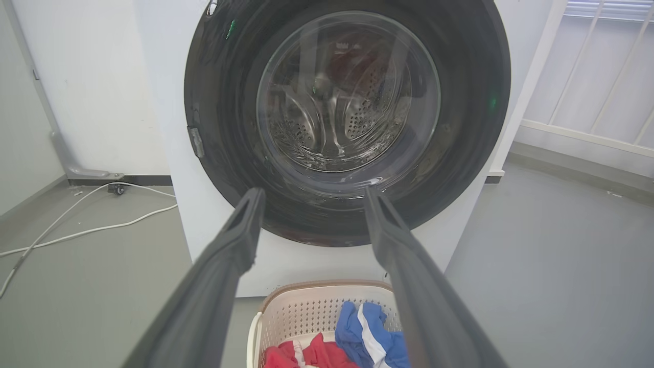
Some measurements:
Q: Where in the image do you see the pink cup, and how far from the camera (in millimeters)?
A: no pink cup in view
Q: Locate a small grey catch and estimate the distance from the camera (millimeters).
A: column 195, row 141, 376 millimeters
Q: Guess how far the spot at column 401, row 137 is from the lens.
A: 494 millimeters
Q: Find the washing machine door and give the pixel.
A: column 347, row 118
